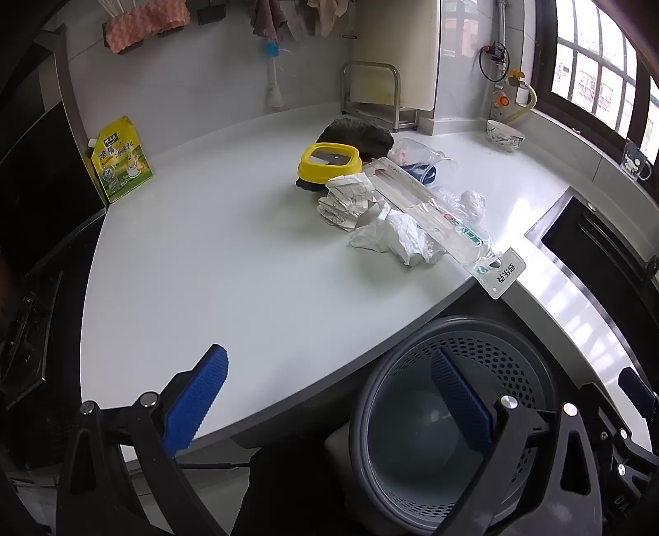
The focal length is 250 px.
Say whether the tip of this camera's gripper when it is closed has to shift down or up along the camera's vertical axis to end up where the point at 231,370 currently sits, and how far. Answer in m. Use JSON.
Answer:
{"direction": "down", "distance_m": 0.041}

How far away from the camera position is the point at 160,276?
24.9 centimetres

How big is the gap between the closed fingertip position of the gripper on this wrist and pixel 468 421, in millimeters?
81

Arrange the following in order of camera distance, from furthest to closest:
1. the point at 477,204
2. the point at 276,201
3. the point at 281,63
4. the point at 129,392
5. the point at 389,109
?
the point at 389,109 → the point at 281,63 → the point at 276,201 → the point at 477,204 → the point at 129,392

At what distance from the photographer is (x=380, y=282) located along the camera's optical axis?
23.4 centimetres

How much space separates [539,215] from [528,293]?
0.682ft

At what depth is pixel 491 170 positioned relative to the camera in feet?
1.315

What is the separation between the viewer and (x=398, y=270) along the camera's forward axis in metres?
0.242

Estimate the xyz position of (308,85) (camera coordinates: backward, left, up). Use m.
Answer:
(-0.524, 0.055, 0.503)

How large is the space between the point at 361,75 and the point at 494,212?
0.486 metres

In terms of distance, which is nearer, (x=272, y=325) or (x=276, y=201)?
(x=272, y=325)

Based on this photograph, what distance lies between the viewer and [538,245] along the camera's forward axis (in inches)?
10.41

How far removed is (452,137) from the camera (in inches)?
20.37

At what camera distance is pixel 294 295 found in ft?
0.744

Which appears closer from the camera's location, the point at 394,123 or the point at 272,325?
the point at 272,325

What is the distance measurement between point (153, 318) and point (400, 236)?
0.843 ft

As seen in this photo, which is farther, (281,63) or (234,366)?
(281,63)

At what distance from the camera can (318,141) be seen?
0.295 metres

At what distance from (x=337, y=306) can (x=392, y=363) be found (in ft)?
0.311

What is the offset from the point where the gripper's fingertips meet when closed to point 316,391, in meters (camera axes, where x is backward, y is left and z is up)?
(-0.058, 0.010, -0.058)

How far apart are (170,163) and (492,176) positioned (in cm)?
70.7

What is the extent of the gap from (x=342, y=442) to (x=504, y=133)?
792mm

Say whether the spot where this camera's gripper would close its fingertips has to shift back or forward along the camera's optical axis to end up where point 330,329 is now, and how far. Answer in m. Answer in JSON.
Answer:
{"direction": "forward", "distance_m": 0.074}

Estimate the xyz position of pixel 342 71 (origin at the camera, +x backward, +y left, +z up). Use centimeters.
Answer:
(-51.9, -3.4, 55.5)

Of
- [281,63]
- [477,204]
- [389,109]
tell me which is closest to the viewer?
[477,204]

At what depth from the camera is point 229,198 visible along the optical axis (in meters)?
0.342

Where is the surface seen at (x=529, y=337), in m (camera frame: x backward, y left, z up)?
(-0.239, -0.252, -0.077)
